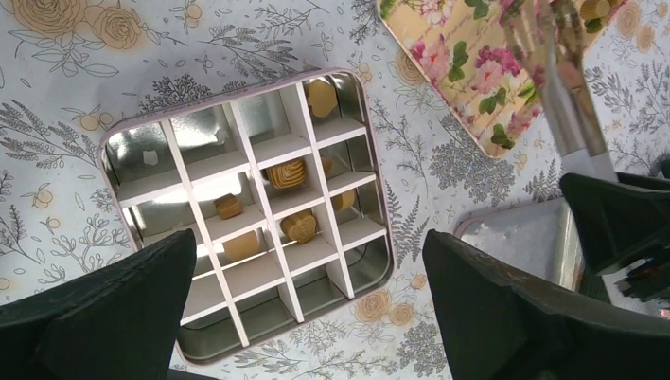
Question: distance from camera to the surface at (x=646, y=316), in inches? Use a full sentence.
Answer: From the viewpoint of this photo, the surface at (x=646, y=316) is 2.8 inches away.

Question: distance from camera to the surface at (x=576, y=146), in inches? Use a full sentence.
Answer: From the viewpoint of this photo, the surface at (x=576, y=146) is 12.4 inches away.

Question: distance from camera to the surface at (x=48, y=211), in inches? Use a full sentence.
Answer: From the viewpoint of this photo, the surface at (x=48, y=211) is 10.8 inches away.

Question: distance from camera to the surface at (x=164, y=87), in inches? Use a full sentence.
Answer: From the viewpoint of this photo, the surface at (x=164, y=87) is 11.3 inches away.

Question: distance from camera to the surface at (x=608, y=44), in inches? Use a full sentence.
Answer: From the viewpoint of this photo, the surface at (x=608, y=44) is 18.3 inches away.

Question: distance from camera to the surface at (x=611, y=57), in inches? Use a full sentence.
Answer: From the viewpoint of this photo, the surface at (x=611, y=57) is 18.6 inches away.

